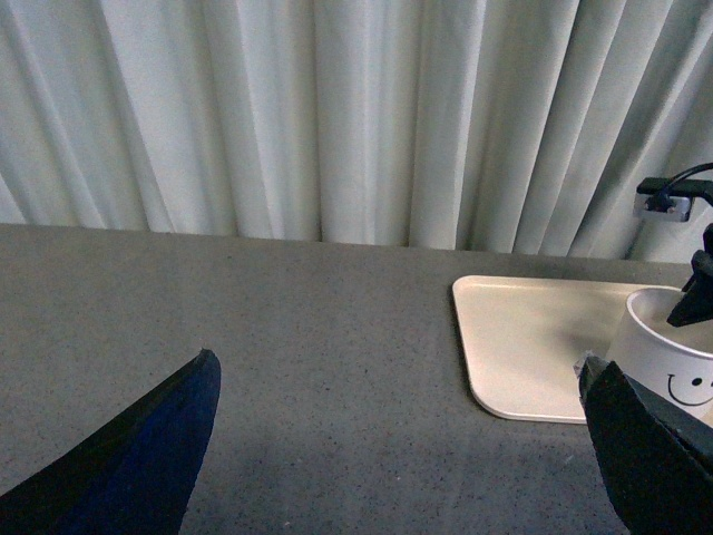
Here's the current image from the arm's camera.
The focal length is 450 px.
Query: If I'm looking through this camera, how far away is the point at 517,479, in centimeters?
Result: Estimated at 33.8 centimeters.
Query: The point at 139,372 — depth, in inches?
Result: Roughly 16.9 inches from the viewpoint.
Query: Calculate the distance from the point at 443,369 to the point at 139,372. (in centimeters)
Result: Close to 29.7 centimeters.
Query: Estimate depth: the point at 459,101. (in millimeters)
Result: 526 millimeters.
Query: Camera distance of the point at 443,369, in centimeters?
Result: Estimated at 44.0 centimeters.
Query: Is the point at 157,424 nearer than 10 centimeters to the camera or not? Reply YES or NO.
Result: YES
